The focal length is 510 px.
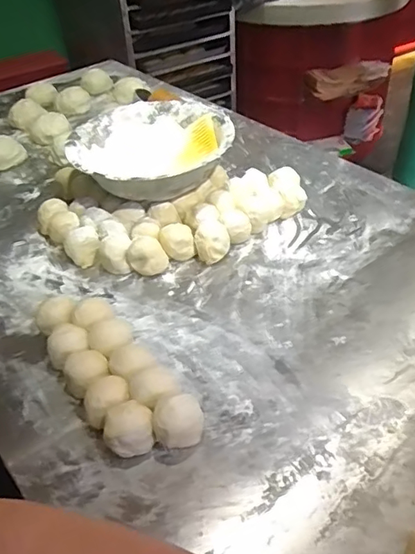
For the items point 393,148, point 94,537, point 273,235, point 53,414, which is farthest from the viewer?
point 393,148

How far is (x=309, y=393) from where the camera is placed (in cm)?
61.7

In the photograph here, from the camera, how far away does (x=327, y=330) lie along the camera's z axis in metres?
0.687

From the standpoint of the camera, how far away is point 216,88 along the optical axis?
2.160m

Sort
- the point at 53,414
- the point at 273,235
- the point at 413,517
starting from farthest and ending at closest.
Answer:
the point at 273,235, the point at 53,414, the point at 413,517

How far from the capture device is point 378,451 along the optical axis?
0.557 metres

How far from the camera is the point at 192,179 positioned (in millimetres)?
807

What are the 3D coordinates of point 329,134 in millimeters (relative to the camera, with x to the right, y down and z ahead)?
(600, -705, 2479)

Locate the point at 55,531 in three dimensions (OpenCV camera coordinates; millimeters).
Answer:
(-90, 150, 311)

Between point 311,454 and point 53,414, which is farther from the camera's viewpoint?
point 53,414

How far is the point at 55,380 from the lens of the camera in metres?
0.651

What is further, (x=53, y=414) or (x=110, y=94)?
(x=110, y=94)

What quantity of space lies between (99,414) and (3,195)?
2.017 ft

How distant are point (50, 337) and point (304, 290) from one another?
356mm

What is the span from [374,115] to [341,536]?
235.2 centimetres

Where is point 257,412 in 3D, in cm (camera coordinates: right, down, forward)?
(5.9, 15.7, 59.7)

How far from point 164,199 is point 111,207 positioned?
9.6 centimetres

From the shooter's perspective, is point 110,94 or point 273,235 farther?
point 110,94

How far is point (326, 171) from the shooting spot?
99.2 centimetres

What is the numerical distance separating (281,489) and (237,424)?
88mm

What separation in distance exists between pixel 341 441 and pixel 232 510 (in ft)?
0.456

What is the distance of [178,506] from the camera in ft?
1.727

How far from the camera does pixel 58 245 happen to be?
2.811 ft
